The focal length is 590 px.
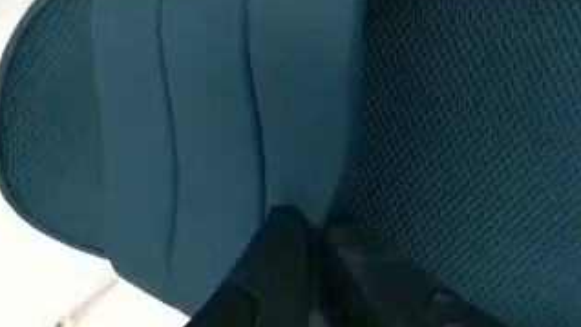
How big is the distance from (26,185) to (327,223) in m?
0.10

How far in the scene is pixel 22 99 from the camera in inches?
5.93

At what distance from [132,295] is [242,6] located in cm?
11.7

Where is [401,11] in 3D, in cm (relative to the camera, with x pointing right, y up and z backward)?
(2.3, 3.1, -12.2)

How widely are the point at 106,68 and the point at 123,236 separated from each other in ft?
0.14

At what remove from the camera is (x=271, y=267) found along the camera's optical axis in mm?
81

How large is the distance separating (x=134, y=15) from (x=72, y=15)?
0.02 m

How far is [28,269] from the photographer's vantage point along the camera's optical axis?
20.3cm

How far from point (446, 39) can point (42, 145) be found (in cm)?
10.5

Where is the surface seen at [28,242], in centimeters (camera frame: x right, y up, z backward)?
(-9.0, -2.7, -20.0)

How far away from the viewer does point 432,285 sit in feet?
0.25

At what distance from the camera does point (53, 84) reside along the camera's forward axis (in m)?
0.15

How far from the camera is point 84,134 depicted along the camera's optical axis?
148mm

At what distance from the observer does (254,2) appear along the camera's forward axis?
112 millimetres

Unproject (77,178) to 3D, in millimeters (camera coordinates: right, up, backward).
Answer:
(-56, -4, -153)

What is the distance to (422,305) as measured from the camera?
7.1 centimetres

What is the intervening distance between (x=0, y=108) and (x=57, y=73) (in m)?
0.02

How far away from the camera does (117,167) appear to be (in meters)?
0.14
